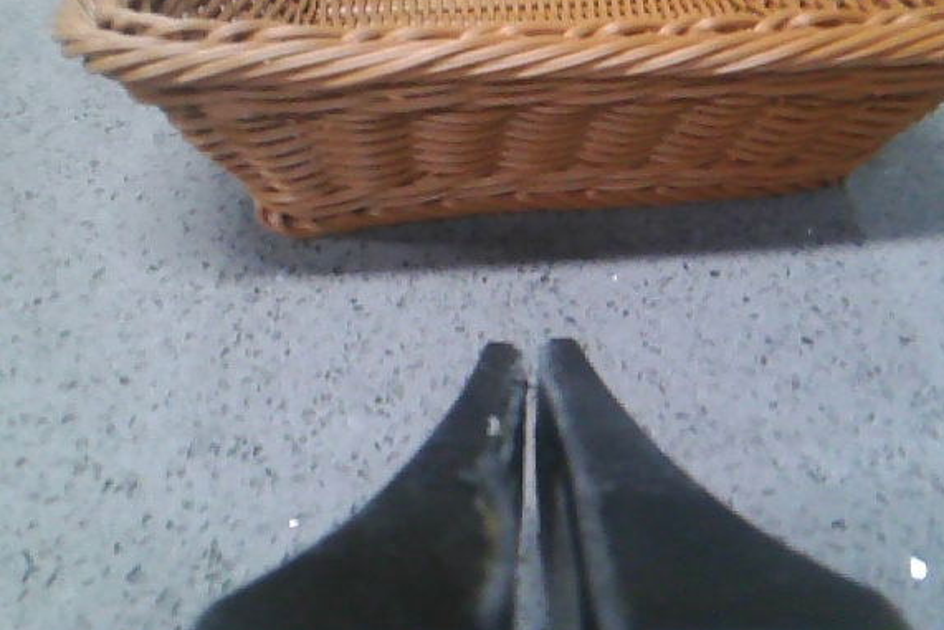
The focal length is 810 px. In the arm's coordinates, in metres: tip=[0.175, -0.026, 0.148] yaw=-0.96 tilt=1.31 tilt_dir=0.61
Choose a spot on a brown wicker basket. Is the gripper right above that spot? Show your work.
Brown wicker basket: pixel (400, 32)
Where the gripper would land: (514, 601)
Gap right in the picture ≈ -0.028 m
Gap up in the picture ≈ 0.087 m
Picture right, in the arm's axes = (cos(yaw), sin(yaw)) = (cos(-0.96), sin(-0.96)) = (0.574, -0.819)
Picture up, in the arm's axes = (-sin(yaw), cos(yaw)) = (0.819, 0.574)
Move = gap right × picture right + gap up × picture up = -0.028 × (0.574, -0.819) + 0.087 × (0.819, 0.574) = (0.055, 0.073) m
Goal = tip + move = (0.175, -0.026) + (0.055, 0.073) = (0.230, 0.047) m
Distance to move = √(0.055² + 0.073²) = 0.091 m
Lined up (within 0.02 m)? 0.091 ≥ 0.02, so no
